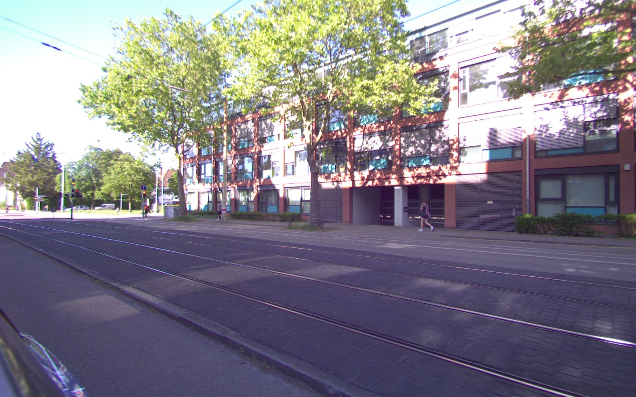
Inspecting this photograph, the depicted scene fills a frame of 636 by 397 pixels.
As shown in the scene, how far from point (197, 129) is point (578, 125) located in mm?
30057

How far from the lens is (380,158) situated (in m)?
23.0

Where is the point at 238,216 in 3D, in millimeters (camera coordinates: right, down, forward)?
(-7042, 1773, 30982)

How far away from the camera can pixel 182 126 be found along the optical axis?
1250 inches

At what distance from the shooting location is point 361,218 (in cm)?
2579

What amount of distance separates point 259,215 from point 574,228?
21685 mm

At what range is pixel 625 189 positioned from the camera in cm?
1457

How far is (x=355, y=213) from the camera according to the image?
25158 mm

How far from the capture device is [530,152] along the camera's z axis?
16934mm

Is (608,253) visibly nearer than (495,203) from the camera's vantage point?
Yes

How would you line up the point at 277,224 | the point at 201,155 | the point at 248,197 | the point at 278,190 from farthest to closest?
the point at 201,155, the point at 248,197, the point at 278,190, the point at 277,224

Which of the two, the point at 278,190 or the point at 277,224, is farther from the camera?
the point at 278,190

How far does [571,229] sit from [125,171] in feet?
175

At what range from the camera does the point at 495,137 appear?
18.2 m

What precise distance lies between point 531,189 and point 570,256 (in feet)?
28.3

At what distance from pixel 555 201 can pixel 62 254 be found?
2041 cm

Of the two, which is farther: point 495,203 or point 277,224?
point 277,224

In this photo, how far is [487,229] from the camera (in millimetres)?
18314

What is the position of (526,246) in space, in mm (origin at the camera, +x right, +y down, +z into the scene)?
(7747, 1728, 11983)

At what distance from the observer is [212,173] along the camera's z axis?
3691 centimetres

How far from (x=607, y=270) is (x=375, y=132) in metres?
17.3

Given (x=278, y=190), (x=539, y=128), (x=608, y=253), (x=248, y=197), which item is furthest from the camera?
(x=248, y=197)

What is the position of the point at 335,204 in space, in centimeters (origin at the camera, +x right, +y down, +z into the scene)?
(170, 52, 2552)
